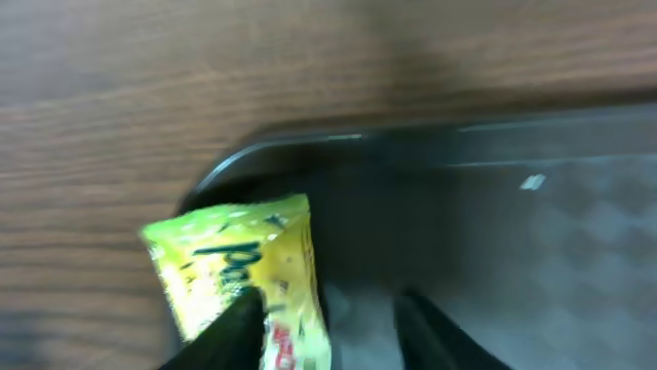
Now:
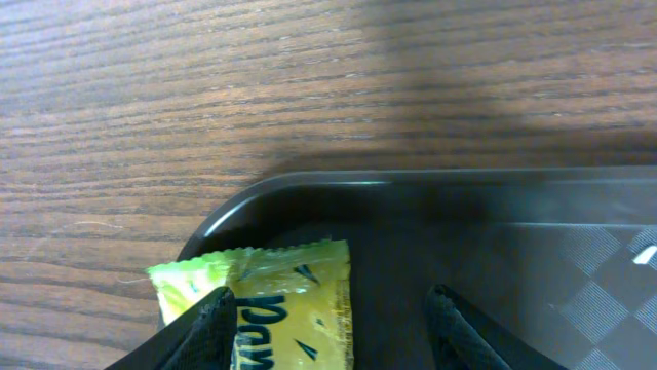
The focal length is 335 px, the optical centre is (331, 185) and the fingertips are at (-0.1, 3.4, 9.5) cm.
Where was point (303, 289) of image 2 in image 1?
[273, 235]
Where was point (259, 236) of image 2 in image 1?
[237, 191]
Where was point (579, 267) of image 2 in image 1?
[489, 195]
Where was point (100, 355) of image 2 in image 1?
[113, 301]
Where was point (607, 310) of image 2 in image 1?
[511, 227]
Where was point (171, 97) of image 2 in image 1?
[158, 80]
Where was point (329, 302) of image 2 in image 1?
[296, 244]
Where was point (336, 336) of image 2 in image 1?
[303, 270]
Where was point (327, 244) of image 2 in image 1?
[291, 197]
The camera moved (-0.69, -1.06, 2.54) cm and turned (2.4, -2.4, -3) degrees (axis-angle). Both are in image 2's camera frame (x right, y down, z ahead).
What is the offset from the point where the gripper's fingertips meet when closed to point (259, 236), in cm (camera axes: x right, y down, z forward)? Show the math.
In image 1: (237, 191)
Lens distortion: small
Corrected for the turn = (237, 191) rotated by (-2.4, 2.4, 3) degrees = (251, 200)
Shift in y = 200 - 236 = -36 px
Pixels from centre = 200 - 185 = 15 px
Depth = (focal length × move down - pixels from centre × move ahead) / shift = (335 × (-1.06) - 15 × 2.54) / (-36) = (-355.1 - 38.1) / (-36) = -393.2 / (-36) = 10.9 cm
Right of the camera = (x - centre x) × depth / focal length = (259 - 331) × 10.9 / 335 = -2.3 cm
Down from the camera = (y - centre y) × depth / focal length = (236 - 185) × 10.9 / 335 = 1.7 cm
Offset = (right, down, depth) - fingertips = (-2.3, 1.7, 10.9) - (-0.1, 3.4, 9.5) = (-2.2, -1.7, 1.4) cm
Would the fingertips close on that exact spot? no
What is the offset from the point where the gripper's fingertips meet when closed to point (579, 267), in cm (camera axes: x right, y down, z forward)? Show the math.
In image 1: (489, 195)
Lens distortion: small
Corrected for the turn = (489, 195) rotated by (-2.4, 2.4, 3) degrees = (506, 218)
Shift in x = 506 - 579 = -73 px
Pixels from centre = 506 - 331 = 175 px
Depth = (focal length × move right - pixels from centre × move ahead) / shift = (335 × (-0.69) - 175 × 2.54) / (-73) = (-231.15 - 444.5) / (-73) = -675.65 / (-73) = 9.3 cm
Right of the camera ≈ 7.0 cm
Down from the camera ≈ 2.3 cm
Offset = (right, down, depth) - fingertips = (7.0, 2.3, 9.3) - (-0.1, 3.4, 9.5) = (7.1, -1.1, -0.2) cm
Would the fingertips close on that exact spot? no
